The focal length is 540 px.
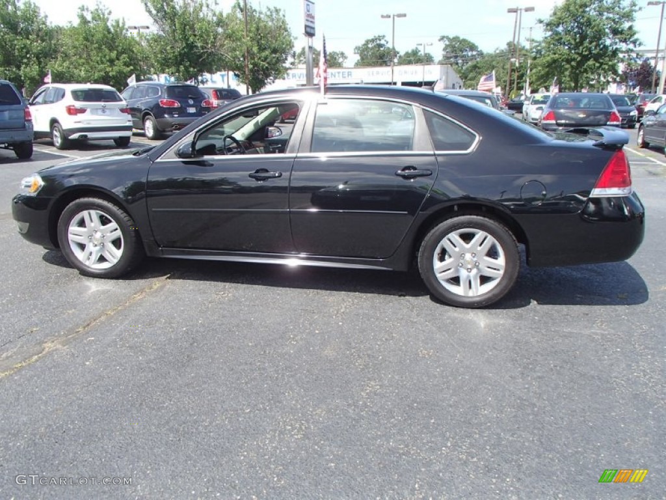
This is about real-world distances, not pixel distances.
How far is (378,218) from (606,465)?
2.13 metres

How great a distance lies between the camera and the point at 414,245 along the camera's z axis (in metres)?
4.02

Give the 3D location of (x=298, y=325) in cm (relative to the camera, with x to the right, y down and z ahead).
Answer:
(-24, 52, 371)

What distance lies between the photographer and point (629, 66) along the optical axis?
3428 centimetres

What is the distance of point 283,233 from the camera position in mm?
4141

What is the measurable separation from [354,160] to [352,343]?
1330mm

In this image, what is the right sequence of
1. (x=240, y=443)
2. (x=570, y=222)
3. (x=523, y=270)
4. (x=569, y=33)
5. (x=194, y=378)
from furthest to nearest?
(x=569, y=33), (x=523, y=270), (x=570, y=222), (x=194, y=378), (x=240, y=443)

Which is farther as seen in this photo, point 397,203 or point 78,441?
point 397,203

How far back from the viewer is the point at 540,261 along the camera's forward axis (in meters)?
3.84

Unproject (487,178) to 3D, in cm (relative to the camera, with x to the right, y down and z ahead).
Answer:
(106, -49, 374)

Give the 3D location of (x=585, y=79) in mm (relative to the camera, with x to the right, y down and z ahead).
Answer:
(15675, -10551, 33781)

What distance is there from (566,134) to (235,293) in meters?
2.99

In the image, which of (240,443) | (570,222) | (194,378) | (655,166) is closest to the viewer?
(240,443)

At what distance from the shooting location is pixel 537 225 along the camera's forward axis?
3.74 meters

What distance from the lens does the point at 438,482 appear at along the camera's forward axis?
7.37ft

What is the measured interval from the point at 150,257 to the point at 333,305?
205cm

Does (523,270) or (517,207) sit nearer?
(517,207)

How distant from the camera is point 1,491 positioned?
222 centimetres

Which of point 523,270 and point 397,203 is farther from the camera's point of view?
point 523,270

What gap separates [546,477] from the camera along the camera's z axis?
7.43 ft

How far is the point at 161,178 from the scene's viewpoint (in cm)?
429

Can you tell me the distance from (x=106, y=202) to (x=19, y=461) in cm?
249

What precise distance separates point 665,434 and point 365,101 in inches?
111
